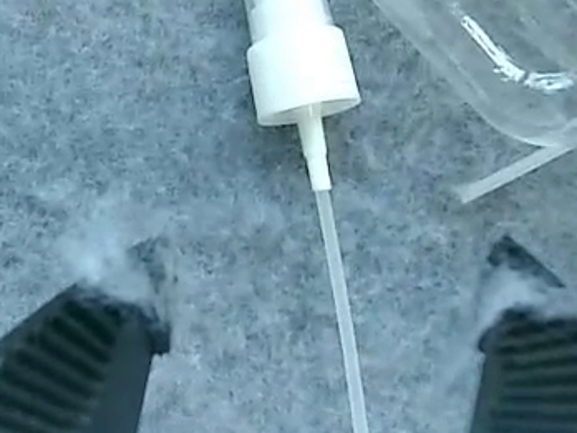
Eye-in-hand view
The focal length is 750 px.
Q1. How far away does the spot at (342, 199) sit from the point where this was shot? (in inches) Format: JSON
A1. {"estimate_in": 7.0}

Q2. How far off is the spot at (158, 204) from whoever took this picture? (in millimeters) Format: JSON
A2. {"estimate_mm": 177}

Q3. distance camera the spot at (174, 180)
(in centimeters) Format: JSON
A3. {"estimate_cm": 17.7}

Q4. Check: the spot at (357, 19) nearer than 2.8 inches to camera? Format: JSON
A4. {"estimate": false}

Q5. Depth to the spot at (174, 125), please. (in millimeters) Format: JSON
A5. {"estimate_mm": 177}

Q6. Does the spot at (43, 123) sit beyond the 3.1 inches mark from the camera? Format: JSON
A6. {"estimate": true}

